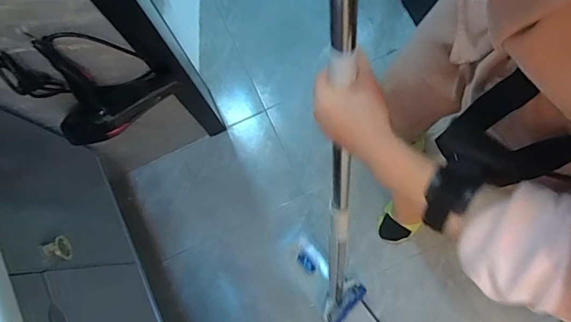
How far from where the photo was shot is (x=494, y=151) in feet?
1.284

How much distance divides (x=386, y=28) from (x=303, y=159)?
0.547 m

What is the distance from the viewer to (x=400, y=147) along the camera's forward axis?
0.384 m

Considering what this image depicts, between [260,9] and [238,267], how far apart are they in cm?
89.8

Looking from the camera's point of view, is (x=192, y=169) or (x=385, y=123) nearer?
(x=385, y=123)

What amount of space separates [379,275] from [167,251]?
65.4 cm

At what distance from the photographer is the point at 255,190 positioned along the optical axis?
1.343 meters

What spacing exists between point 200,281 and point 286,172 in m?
0.435

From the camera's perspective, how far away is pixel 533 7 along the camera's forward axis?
269mm

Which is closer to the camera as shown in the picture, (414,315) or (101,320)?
(101,320)

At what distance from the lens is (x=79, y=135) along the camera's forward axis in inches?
32.31

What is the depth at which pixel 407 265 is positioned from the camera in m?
1.277

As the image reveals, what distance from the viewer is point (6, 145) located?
79.9cm

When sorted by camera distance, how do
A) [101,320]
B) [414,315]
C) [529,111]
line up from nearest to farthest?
1. [529,111]
2. [101,320]
3. [414,315]

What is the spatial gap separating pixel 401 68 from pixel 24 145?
2.481ft

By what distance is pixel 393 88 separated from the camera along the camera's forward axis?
87.8cm

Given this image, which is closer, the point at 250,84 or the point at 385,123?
the point at 385,123

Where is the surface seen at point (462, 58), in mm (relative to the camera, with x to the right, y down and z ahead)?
(202, -116, 479)

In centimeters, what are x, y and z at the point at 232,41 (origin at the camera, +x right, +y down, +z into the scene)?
(-18.5, -41.5, 146.2)

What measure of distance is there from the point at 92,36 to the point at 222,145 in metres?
0.720

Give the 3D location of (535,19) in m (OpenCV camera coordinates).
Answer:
(0.162, -0.092, 0.272)

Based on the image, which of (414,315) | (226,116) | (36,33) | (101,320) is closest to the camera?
(36,33)

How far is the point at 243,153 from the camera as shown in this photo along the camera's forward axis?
136.5 cm
